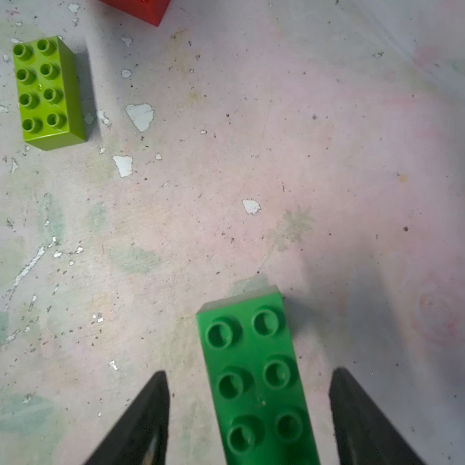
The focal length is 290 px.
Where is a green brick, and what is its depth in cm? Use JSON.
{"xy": [257, 394], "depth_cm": 9.8}
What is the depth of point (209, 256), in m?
0.203
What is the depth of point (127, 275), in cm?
20.3
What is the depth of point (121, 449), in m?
0.064
